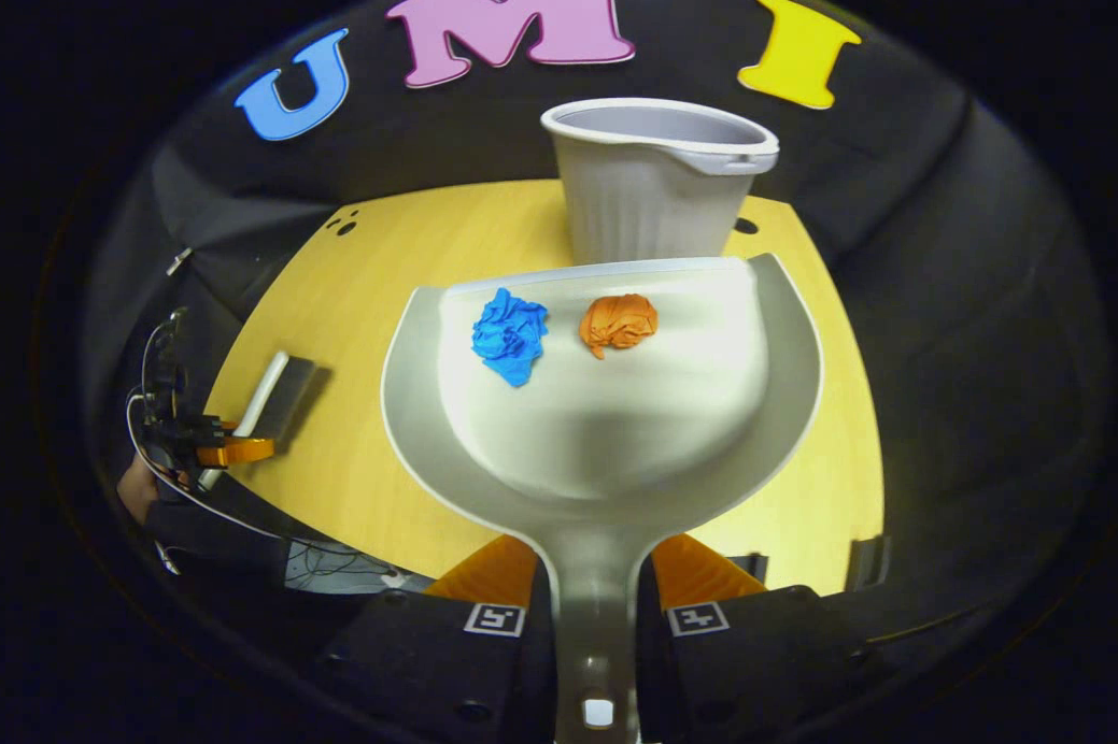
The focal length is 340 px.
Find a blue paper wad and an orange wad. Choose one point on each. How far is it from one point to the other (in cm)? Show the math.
Blue paper wad: at (511, 333), depth ≈ 16.4 cm
Orange wad: at (620, 322), depth ≈ 15.4 cm
Offset across the image ≈ 5.2 cm
Depth offset = 16.4 − 15.4 = 1.0 cm
Straight-line distance = √(offset across the image² + depth offset²) = √(5.2² + 1.0²) = 5.3 cm
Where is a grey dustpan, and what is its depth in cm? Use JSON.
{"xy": [603, 438], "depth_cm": 14.9}
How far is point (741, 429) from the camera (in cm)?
13.8
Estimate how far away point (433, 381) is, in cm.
16.4
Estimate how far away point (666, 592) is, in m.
0.08
